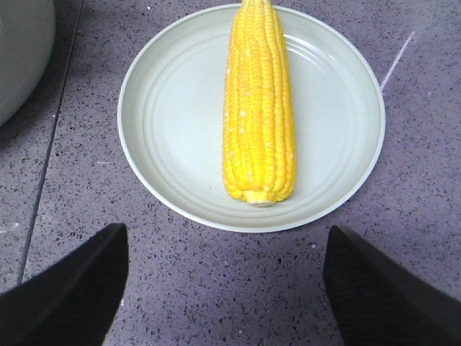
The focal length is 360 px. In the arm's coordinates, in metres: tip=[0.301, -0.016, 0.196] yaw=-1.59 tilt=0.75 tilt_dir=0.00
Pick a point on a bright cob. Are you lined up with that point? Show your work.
Bright cob: pixel (258, 133)
Spot straight below the gripper: (228, 277)
Error right in the image ≈ 0.017 m
Error up in the image ≈ 0.085 m
Image right, in the arm's axes = (cos(yaw), sin(yaw)) = (cos(-1.59), sin(-1.59)) = (-0.019, -1.000)
Image up, in the arm's axes = (-sin(yaw), cos(yaw)) = (1.000, -0.019)
Move = error right * image right + error up * image up = 0.017 * (-0.019, -1.000) + 0.085 * (1.000, -0.019) = (0.085, -0.019) m
New position = tip + move = (0.301, -0.016) + (0.085, -0.019) = (0.386, -0.035) m
Length of the move = sqrt(0.085^2 + (-0.019)^2) = 0.087 m
Lined up (within 0.02 m)? 0.087 >= 0.02, so no
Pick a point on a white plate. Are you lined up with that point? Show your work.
White plate: pixel (170, 101)
Spot straight below the gripper: (228, 277)
Error right in the image ≈ -0.049 m
Error up in the image ≈ 0.133 m
Image right, in the arm's axes = (cos(yaw), sin(yaw)) = (cos(-1.59), sin(-1.59)) = (-0.019, -1.000)
Image up, in the arm's axes = (-sin(yaw), cos(yaw)) = (1.000, -0.019)
Move = error right * image right + error up * image up = -0.049 * (-0.019, -1.000) + 0.133 * (1.000, -0.019) = (0.134, 0.046) m
New position = tip + move = (0.301, -0.016) + (0.134, 0.046) = (0.435, 0.030) m
Length of the move = sqrt(0.134^2 + 0.046^2) = 0.142 m
Lined up (within 0.02 m)? 0.142 >= 0.02, so no
